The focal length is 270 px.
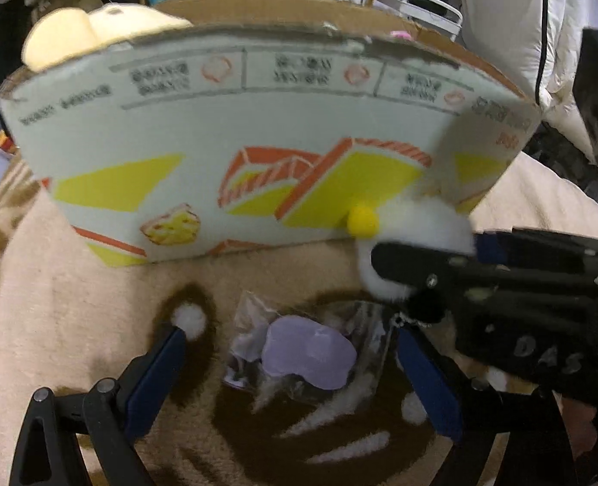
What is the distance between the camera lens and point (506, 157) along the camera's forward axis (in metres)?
0.112

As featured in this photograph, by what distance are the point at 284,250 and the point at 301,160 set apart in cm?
6.3

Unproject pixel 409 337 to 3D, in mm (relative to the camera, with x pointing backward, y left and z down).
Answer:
(-99, -46, 39)

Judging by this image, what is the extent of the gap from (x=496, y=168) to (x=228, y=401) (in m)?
0.189

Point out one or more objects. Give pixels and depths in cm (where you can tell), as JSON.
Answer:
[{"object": "clear pouch", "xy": [297, 352]}, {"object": "yellow bear", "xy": [94, 33]}, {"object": "rug", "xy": [59, 309]}, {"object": "white pompom", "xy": [422, 227], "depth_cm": 11.4}, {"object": "box", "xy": [228, 145], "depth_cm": 7.9}]

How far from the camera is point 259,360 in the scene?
0.115 m

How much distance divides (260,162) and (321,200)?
0.037m

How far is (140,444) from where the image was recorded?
0.081 m

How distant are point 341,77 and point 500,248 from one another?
0.113 m

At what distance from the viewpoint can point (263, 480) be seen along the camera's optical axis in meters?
0.086

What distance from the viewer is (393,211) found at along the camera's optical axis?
12.1 centimetres

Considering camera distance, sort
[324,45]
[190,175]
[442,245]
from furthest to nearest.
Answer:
[442,245] > [190,175] > [324,45]

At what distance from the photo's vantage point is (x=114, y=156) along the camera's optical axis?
6.7 centimetres

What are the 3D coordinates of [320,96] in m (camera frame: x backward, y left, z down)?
(-0.070, -0.006, -0.043)

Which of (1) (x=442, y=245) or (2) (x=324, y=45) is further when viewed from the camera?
(1) (x=442, y=245)

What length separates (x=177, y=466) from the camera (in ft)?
0.264

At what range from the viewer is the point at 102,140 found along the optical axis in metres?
0.060

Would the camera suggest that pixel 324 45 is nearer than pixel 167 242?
Yes
